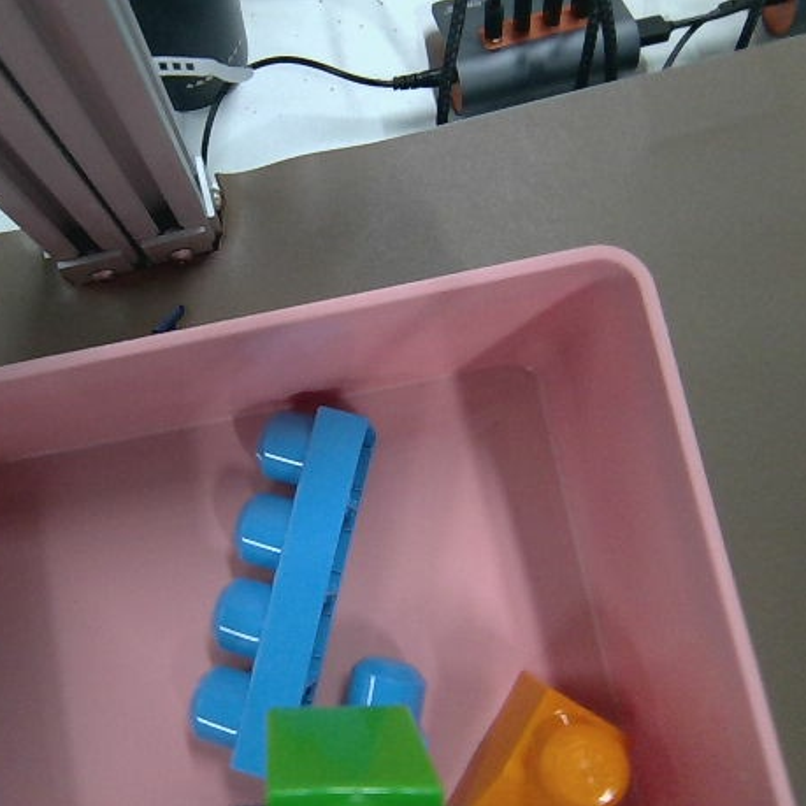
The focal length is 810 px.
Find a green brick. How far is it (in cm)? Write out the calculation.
Location: (352, 773)
Edge pixels: (267, 772), (436, 772)
Apparent size = 436 - 267 = 169 px
Actual size ≈ 3.0 cm
Distance from the camera = focal length * actual size / apparent size = 810 * 3.0 / 169 = 14.4 cm
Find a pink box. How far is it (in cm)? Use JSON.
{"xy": [41, 506], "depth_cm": 32.8}
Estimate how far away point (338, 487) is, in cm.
28.7
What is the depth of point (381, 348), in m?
0.27
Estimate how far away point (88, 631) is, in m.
0.32
